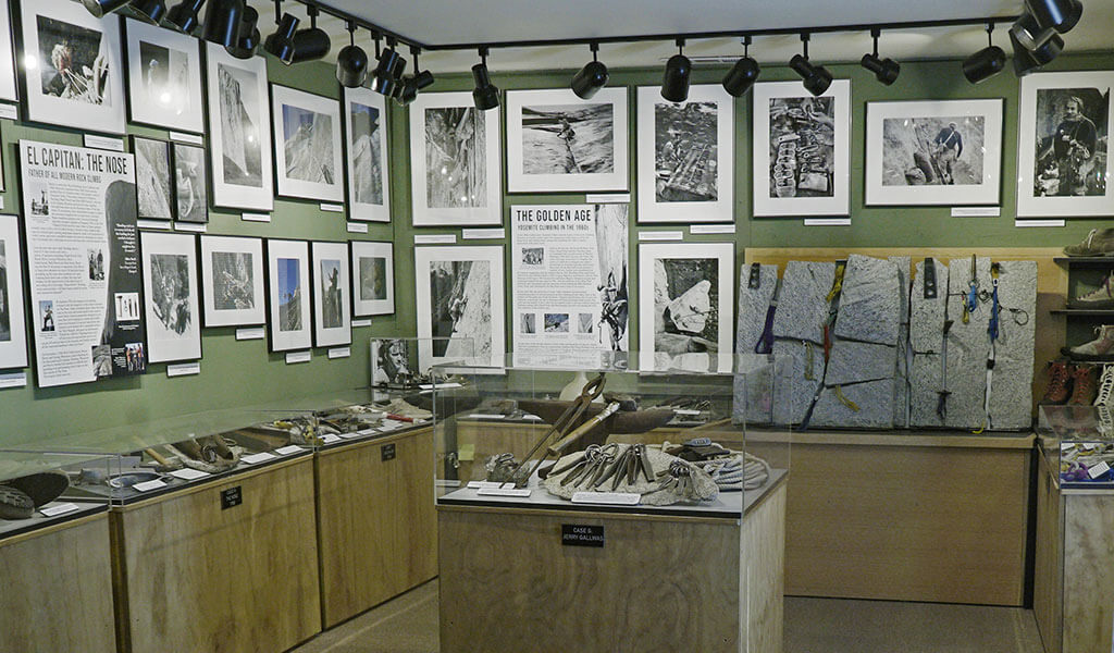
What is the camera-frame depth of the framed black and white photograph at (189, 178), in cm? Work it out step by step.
Opposite edges: (188, 144), (193, 222)
Physical size across the line of sight ≈ 37.6 cm
Size in the image = √((193 - 188)² + (222 - 144)²) = 78 px
Focal length ≈ 900 px
Depth = focal length · physical size / size in the image = 900 · 37.6 / 78 = 433.8 cm
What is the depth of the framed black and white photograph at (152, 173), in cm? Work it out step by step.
Opposite edges: (149, 138), (156, 220)
Physical size across the line of sight ≈ 37.6 cm
Size in the image = √((156 - 149)² + (220 - 138)²) = 82 px
Depth = focal length · physical size / size in the image = 900 · 37.6 / 82 = 412.7 cm
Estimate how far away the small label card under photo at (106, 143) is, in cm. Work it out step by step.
Opposite edges: (83, 140), (125, 145)
Physical size across the line of sight ≈ 18.5 cm
Size in the image = √((125 - 83)² + (145 - 140)²) = 42 px
Depth = focal length · physical size / size in the image = 900 · 18.5 / 42 = 396.4 cm
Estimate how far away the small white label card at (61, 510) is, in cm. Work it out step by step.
Opposite edges: (39, 512), (79, 507)
Physical size across the line of sight ≈ 13.7 cm
Size in the image = √((79 - 39)² + (512 - 507)²) = 40 px
Depth = focal length · physical size / size in the image = 900 · 13.7 / 40 = 308.2 cm
